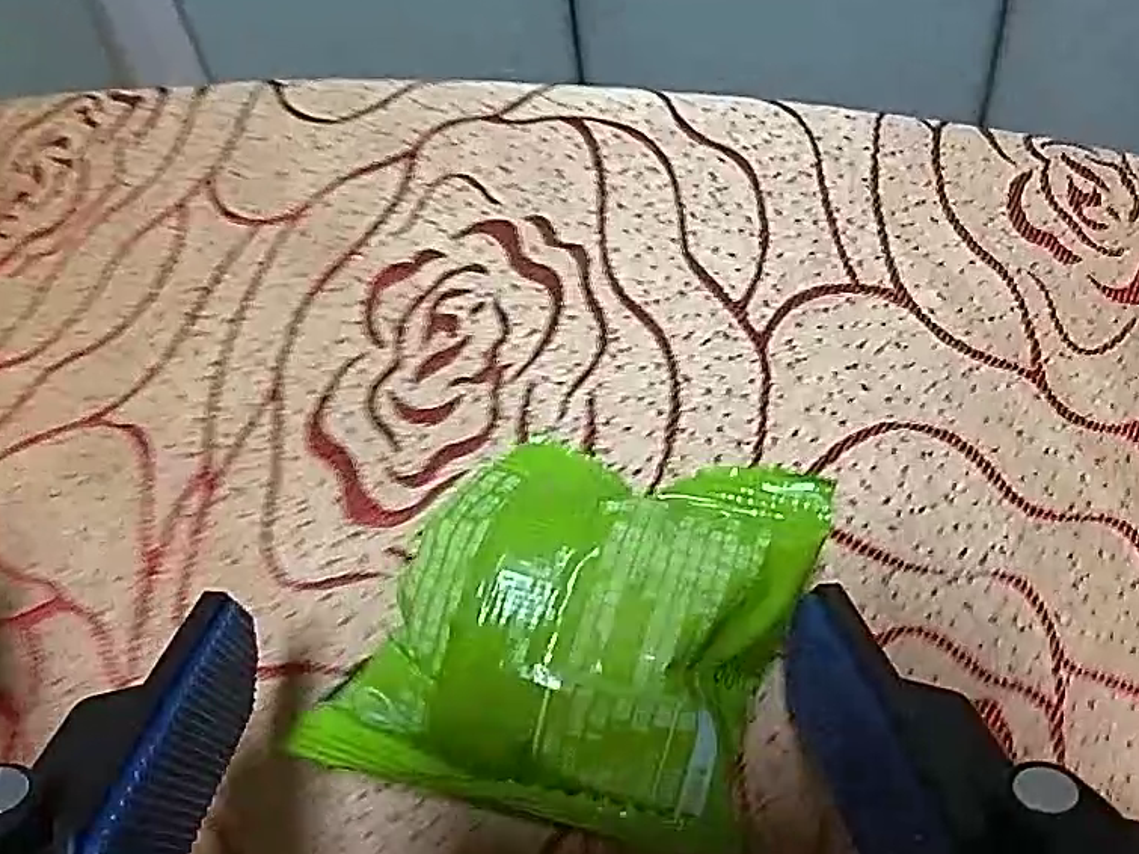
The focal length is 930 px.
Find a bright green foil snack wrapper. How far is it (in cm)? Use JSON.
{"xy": [584, 638], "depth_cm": 11.2}
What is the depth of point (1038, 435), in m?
0.141
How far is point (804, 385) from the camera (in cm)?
15.4
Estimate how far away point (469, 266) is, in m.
0.182
